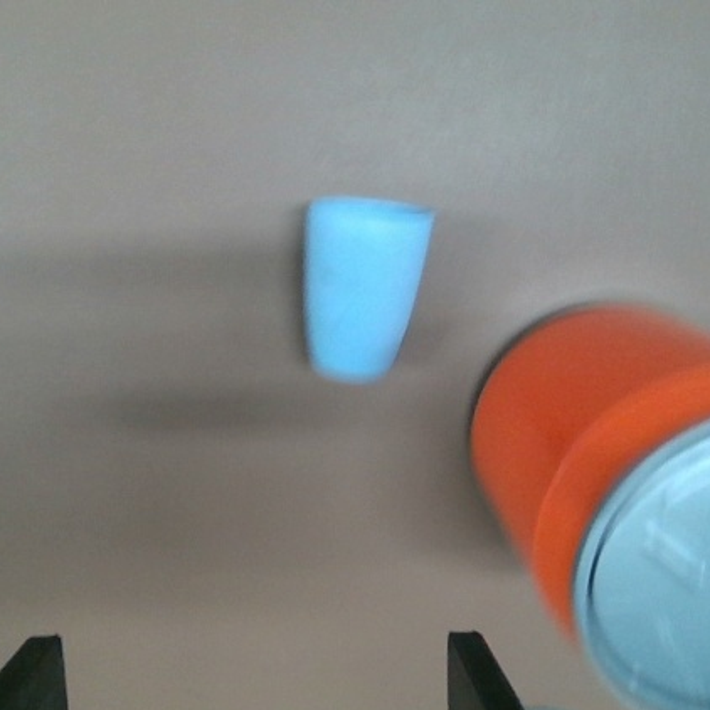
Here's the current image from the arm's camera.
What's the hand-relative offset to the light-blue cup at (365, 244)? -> 2.0 in to the right, 5.0 in up, 9.1 in forward.
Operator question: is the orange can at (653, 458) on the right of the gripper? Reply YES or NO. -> YES.
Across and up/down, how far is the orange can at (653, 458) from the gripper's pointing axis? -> 6.3 in to the right, 1.0 in up.
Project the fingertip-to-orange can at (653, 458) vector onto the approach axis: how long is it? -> 4.3 in.
